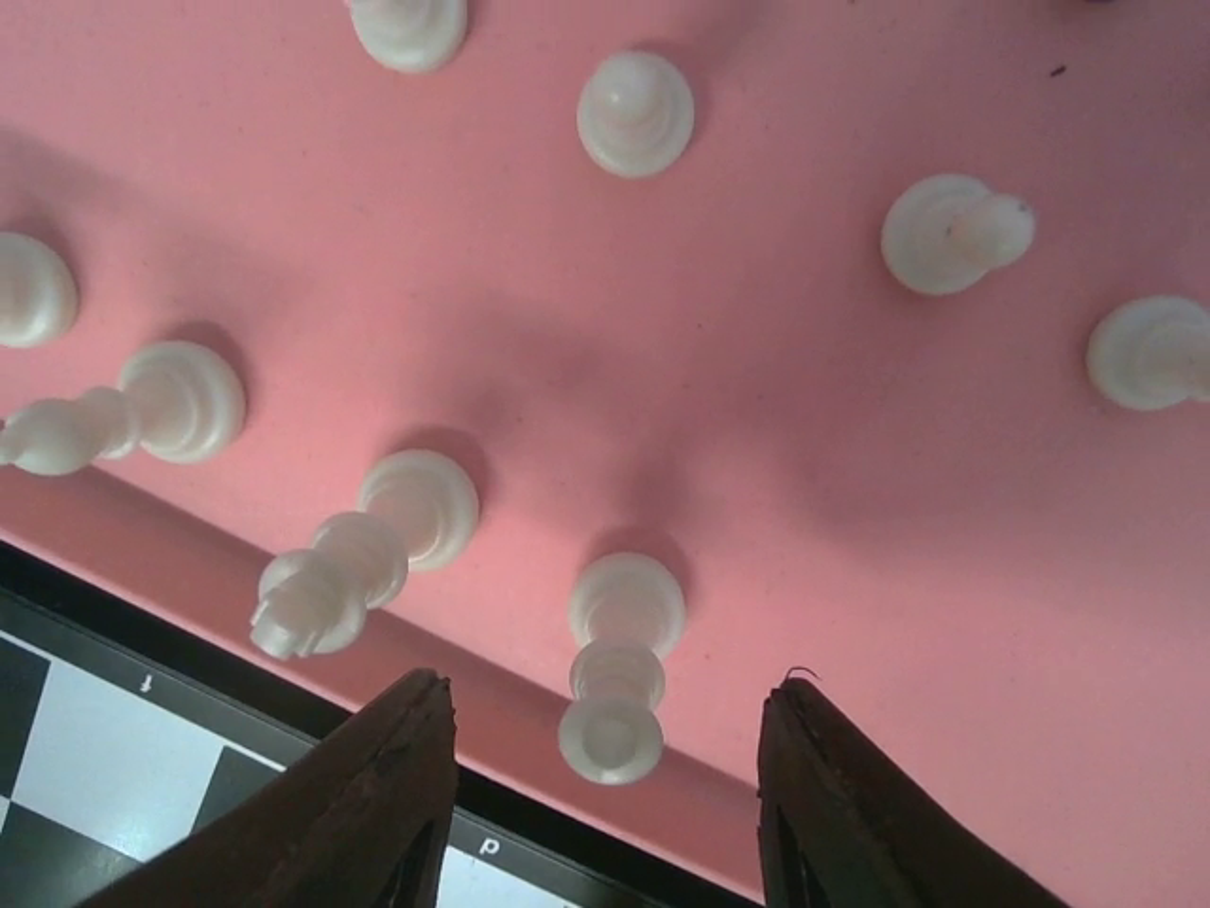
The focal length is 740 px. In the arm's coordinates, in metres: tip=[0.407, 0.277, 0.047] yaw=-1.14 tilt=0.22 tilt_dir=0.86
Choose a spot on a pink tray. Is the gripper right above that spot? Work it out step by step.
Pink tray: pixel (677, 364)
Spot straight below the gripper: (614, 715)
Gap right in the image ≈ 0.006 m
Gap up in the image ≈ 0.041 m
Image right, in the arm's axes = (cos(yaw), sin(yaw)) = (cos(-1.14), sin(-1.14)) = (0.418, -0.909)
Image up, in the arm's axes = (-sin(yaw), cos(yaw)) = (0.909, 0.418)
Move = gap right · image right + gap up · image up = 0.006 · (0.418, -0.909) + 0.041 · (0.909, 0.418) = (0.040, 0.012) m
New position = tip + move = (0.407, 0.277) + (0.040, 0.012) = (0.447, 0.289) m
Distance to move = √(0.040² + 0.012²) = 0.042 m
Lined up (within 0.02 m)? 0.042 ≥ 0.02, so no
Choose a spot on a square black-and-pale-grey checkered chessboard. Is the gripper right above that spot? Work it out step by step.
Square black-and-pale-grey checkered chessboard: pixel (106, 776)
Spot straight below the gripper: (614, 715)
Gap right in the image ≈ -0.090 m
Gap up in the image ≈ -0.030 m
Image right, in the arm's axes = (cos(yaw), sin(yaw)) = (cos(-1.14), sin(-1.14)) = (0.418, -0.909)
Image up, in the arm's axes = (-sin(yaw), cos(yaw)) = (0.909, 0.418)
Move = gap right · image right + gap up · image up = -0.090 · (0.418, -0.909) + (-0.030) · (0.909, 0.418) = (-0.065, 0.069) m
New position = tip + move = (0.407, 0.277) + (-0.065, 0.069) = (0.342, 0.346) m
Distance to move = √((-0.065)² + 0.069²) = 0.095 m
Lined up (within 0.02 m)? 0.095 ≥ 0.02, so no
